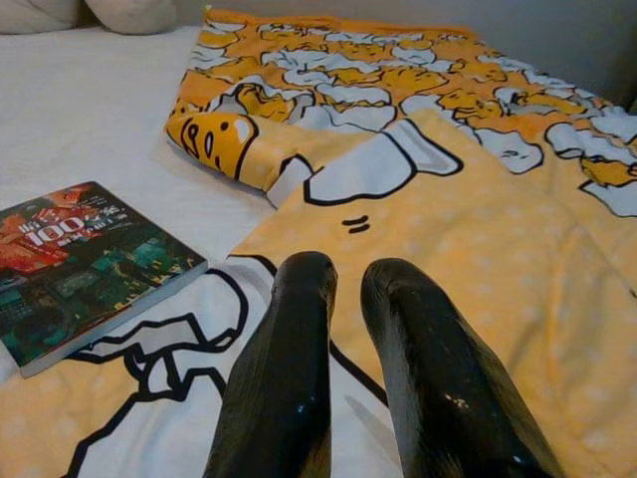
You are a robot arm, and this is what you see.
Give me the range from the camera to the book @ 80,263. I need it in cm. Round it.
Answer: about 32cm
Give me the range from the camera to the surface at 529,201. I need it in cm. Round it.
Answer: about 33cm
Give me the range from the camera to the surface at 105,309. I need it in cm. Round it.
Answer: about 28cm
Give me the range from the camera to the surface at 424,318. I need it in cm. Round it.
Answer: about 7cm
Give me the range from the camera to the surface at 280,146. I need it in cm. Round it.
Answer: about 42cm
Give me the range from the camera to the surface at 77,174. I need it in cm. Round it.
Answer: about 46cm
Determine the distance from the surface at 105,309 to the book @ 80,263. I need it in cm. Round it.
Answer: about 6cm
